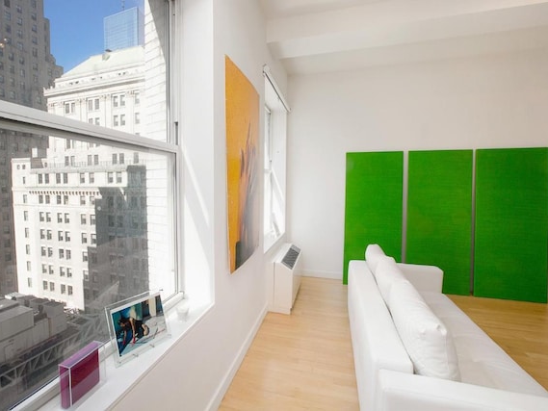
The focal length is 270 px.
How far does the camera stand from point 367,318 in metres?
1.55

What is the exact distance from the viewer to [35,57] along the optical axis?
86cm

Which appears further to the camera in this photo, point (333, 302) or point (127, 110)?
point (333, 302)

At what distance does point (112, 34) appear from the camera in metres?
1.17

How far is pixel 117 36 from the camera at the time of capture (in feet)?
3.92

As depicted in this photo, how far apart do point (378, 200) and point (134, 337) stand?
11.2 ft

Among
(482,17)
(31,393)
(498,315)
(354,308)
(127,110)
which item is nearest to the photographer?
(31,393)

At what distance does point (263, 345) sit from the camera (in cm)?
239

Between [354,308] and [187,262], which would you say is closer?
[187,262]

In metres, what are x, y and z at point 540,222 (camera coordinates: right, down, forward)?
(3.24, 0.21, 3.37)

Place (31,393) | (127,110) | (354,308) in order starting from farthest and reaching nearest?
(354,308)
(127,110)
(31,393)

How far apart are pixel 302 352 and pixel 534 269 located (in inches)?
125

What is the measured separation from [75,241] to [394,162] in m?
3.71

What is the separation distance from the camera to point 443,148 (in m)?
3.72

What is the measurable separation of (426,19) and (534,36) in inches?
66.5

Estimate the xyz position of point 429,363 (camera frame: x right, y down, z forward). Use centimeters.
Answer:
(67, 69, 119)

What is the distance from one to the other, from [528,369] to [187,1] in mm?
3579

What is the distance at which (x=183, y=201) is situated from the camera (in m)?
1.64

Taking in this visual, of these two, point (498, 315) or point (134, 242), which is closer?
point (134, 242)

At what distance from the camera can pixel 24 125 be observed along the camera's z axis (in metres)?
0.81

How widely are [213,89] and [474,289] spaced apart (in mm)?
3967

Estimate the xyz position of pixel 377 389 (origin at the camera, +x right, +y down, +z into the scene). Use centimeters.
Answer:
(45, 81, 119)

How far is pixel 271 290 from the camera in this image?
299cm
